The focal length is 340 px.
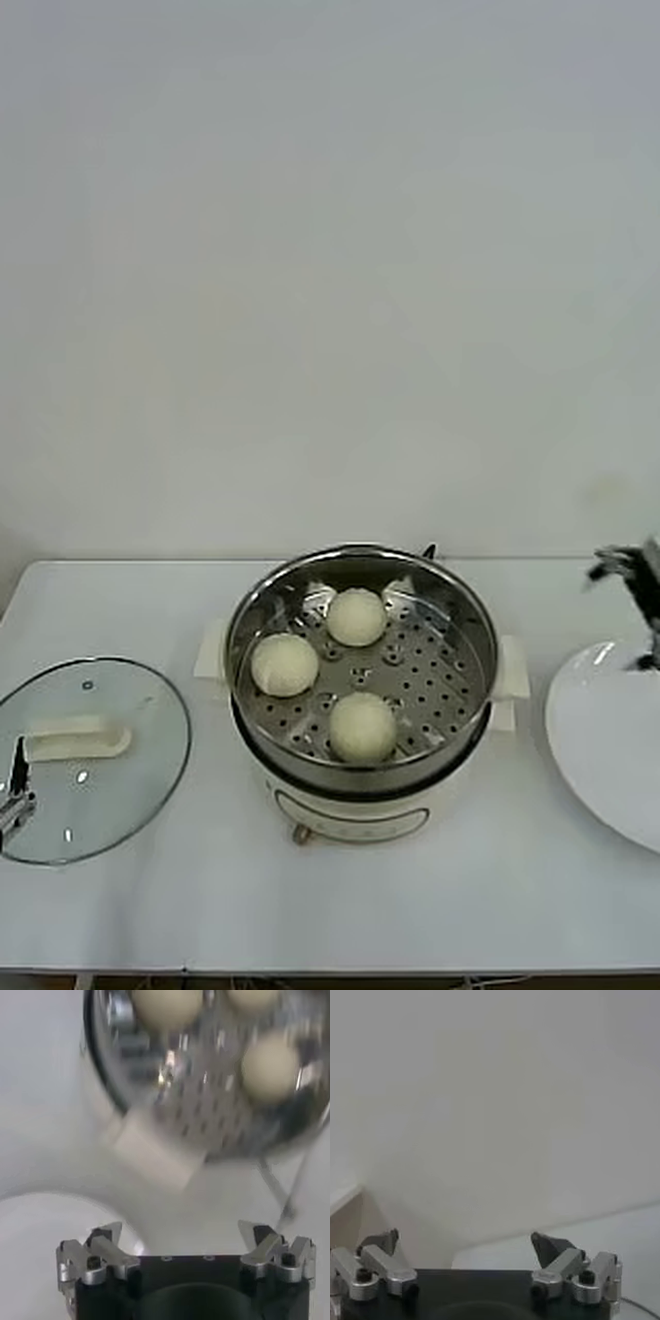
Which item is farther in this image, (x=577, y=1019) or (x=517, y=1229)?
(x=517, y=1229)

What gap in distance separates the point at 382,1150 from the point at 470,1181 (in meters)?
0.20

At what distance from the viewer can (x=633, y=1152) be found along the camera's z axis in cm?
66.6

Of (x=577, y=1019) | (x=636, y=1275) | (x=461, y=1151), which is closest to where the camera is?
(x=636, y=1275)

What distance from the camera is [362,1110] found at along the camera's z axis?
2.265 ft

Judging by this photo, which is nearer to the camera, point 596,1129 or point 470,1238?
point 596,1129

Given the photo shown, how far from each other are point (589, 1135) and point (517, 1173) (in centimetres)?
15.3

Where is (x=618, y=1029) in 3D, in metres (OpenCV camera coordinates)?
(0.213, -0.219, 0.626)

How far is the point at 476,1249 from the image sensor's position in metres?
0.70

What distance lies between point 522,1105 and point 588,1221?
10.13 inches

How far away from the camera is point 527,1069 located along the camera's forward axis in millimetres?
650

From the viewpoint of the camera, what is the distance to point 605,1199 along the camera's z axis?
0.68m

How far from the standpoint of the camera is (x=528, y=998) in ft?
2.05

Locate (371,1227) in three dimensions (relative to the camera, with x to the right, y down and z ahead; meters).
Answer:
(-0.280, 0.166, 0.739)

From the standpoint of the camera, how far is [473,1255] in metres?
0.69

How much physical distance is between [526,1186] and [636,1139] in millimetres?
219

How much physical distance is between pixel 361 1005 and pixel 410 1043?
0.418ft

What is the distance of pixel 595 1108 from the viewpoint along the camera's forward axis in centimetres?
65.6

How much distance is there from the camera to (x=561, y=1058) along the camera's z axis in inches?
25.29

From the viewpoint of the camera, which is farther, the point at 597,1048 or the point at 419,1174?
the point at 419,1174

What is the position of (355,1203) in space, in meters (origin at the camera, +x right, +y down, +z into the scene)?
(-0.316, 0.109, 0.731)

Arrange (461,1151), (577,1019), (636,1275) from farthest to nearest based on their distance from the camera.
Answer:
(461,1151) → (577,1019) → (636,1275)

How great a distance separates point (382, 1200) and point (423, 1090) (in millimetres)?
257
